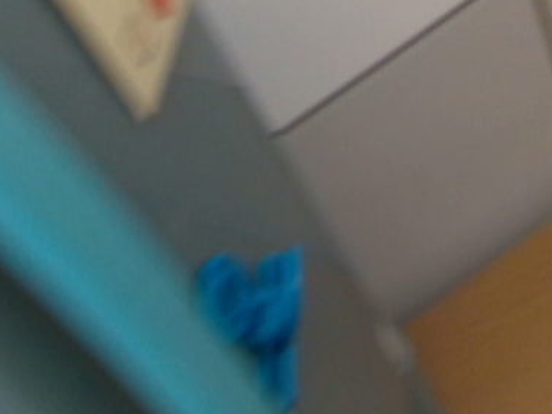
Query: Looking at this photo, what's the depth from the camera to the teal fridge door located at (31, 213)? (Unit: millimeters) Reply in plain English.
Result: The z-distance from the camera to the teal fridge door located at (31, 213) is 162 mm.
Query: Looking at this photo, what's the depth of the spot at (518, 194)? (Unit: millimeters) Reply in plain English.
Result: The z-distance from the camera to the spot at (518, 194) is 652 mm.
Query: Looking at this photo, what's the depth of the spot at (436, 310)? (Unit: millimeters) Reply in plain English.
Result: The z-distance from the camera to the spot at (436, 310) is 635 mm.
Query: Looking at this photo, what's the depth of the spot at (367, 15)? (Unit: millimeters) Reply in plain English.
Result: The z-distance from the camera to the spot at (367, 15) is 559 mm.
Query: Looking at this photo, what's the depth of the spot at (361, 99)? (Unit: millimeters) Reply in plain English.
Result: The z-distance from the camera to the spot at (361, 99) is 580 mm.
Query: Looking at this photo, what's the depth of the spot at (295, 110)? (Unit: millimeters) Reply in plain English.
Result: The z-distance from the camera to the spot at (295, 110) is 568 mm.
